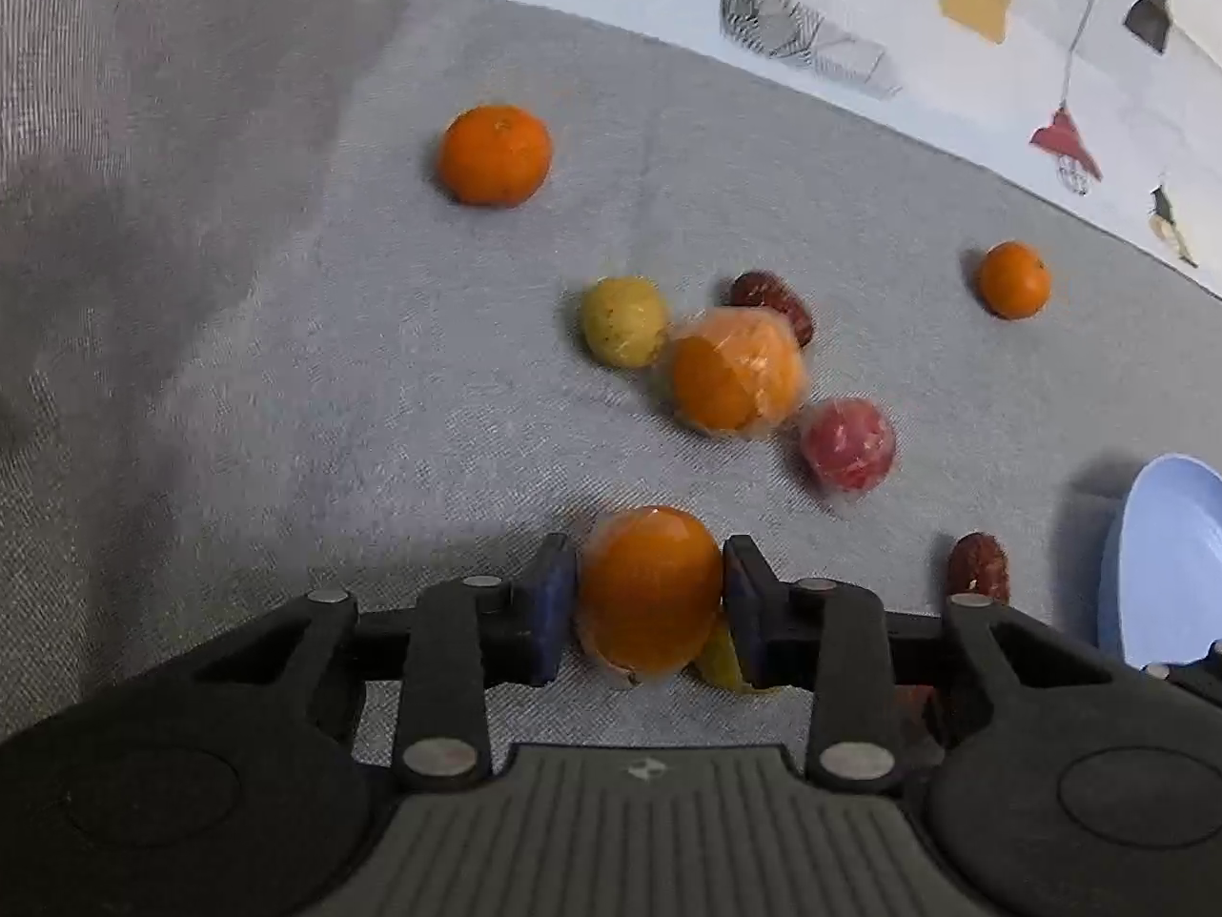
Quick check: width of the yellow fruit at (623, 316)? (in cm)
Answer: ~2.5 centimeters.
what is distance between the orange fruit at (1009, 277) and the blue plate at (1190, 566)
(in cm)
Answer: ~17.6 centimeters.
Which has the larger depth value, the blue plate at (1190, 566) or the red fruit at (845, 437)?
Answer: The blue plate.
